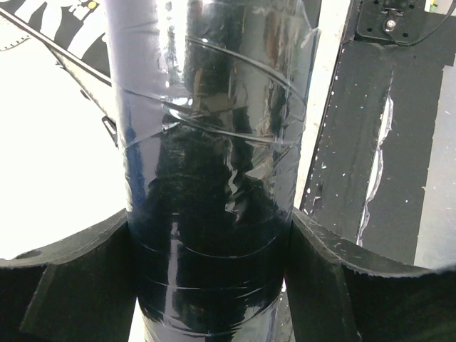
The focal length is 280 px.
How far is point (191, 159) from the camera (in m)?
0.078
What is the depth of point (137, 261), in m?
0.103
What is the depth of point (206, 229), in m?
0.085
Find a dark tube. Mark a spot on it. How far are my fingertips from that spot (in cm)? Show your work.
Where the fingertips would meet: at (215, 206), depth ~ 14.9 cm
Dark tube: at (211, 75), depth ~ 7.1 cm
Ahead = object depth - fingertip depth = 7.1 - 14.9 = -7.8 cm
Right of the fingertips ~ 0.2 cm
Down from the fingertips ~ -4.3 cm
Total distance = sqrt(ahead**2 + right**2 + down**2) = sqrt((-7.8)**2 + 0.2**2 + (-4.3)**2) = 8.9 cm
